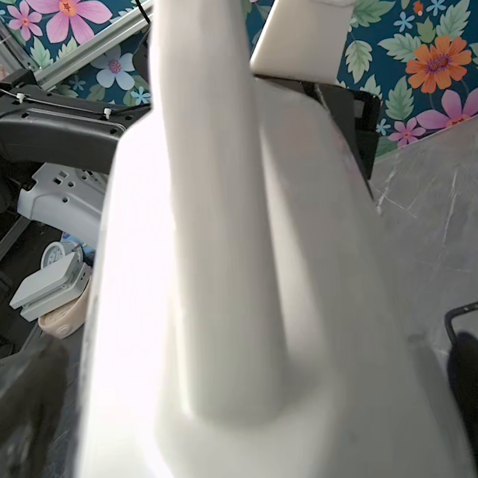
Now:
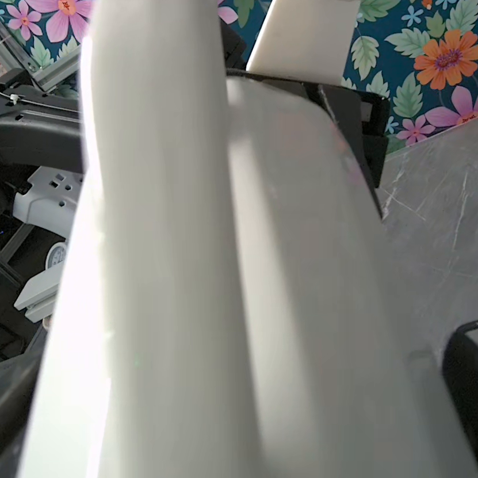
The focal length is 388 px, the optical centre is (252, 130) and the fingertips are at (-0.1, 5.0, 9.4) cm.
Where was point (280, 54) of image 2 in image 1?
[279, 56]
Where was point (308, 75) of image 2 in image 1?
[305, 75]
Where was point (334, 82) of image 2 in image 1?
[329, 82]
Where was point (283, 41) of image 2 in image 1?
[283, 43]
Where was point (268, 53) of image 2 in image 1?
[269, 55]
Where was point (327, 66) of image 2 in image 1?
[323, 68]
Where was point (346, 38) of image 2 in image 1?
[340, 43]
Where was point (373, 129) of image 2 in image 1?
[365, 125]
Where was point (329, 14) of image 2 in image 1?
[325, 19]
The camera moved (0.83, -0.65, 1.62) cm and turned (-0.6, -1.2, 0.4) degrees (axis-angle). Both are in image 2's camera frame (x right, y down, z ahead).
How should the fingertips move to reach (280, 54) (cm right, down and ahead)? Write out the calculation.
Match in image 1: (279, 56)
Lens distortion: small
With the camera's turn undone = (279, 56) rotated by (0.6, 1.2, -0.4) degrees = (287, 51)
Shift in x = 287 - 280 = 7 px, too small to triangulate
Depth by eye ≈ 19.2 cm
Right of the camera ≈ 1.4 cm
Down from the camera ≈ -3.5 cm
Offset = (right, down, depth) - fingertips = (1.4, -3.5, 19.2) - (-0.1, 5.0, 9.4) = (1.5, -8.5, 9.8) cm
Between the fingers? no
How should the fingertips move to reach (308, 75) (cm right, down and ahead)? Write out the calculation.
Match in image 1: (305, 75)
Lens distortion: small, but non-square pixels can throw off triangulation
Depth by eye ≈ 19.7 cm
Right of the camera = (x - centre x) · depth / focal length = (308 - 252) · 19.7 / 388 = 2.8 cm
Down from the camera = (y - centre y) · depth / focal length = (75 - 130) · 19.7 / 388 = -2.8 cm
Offset = (right, down, depth) - fingertips = (2.8, -2.8, 19.7) - (-0.1, 5.0, 9.4) = (2.9, -7.8, 10.3) cm
Between the fingers? no
